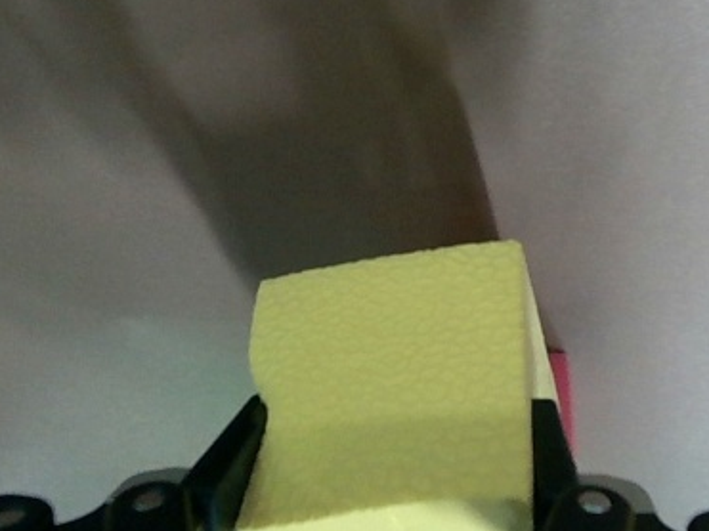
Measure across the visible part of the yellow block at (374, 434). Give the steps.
Actual size ≈ 4.8 cm
Opposite edges: (264, 434), (532, 434)
Size in pixels = 532 - 264 = 268 px
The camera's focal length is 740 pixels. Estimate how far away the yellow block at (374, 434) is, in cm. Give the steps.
Depth = focal length * actual size / size in pixels = 740 * 4.8 / 268 = 13.3 cm
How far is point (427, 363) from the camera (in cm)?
13.5
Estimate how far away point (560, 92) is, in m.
0.172
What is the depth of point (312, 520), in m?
0.119
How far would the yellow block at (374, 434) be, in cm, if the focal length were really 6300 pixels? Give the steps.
Depth = focal length * actual size / size in pixels = 6300 * 4.8 / 268 = 112.8 cm
